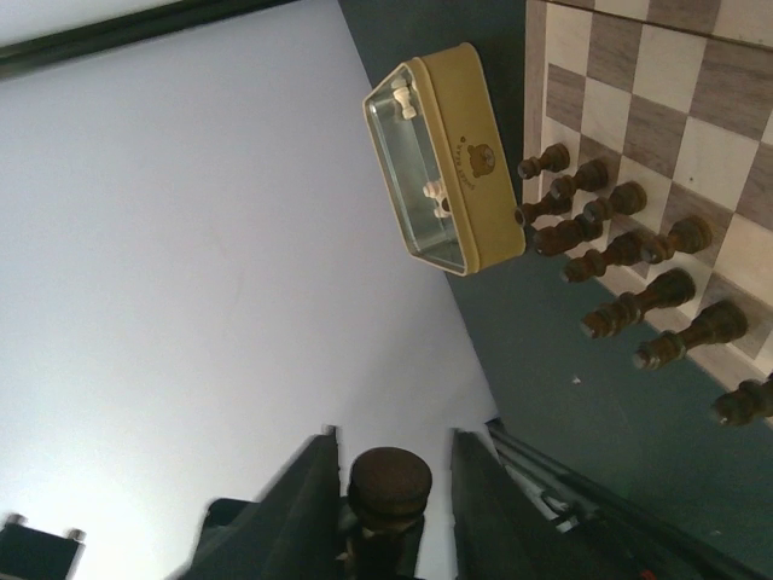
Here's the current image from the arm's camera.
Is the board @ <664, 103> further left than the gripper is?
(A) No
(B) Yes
(A) No
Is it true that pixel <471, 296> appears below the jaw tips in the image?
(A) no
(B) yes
(A) no
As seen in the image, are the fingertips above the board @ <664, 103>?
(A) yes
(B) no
(B) no
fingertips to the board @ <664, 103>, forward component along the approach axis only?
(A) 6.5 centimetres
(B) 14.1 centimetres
(B) 14.1 centimetres
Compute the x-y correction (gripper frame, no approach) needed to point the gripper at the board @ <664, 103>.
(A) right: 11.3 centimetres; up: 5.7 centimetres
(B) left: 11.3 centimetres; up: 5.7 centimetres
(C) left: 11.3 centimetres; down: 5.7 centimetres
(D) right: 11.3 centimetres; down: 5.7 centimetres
(A) right: 11.3 centimetres; up: 5.7 centimetres
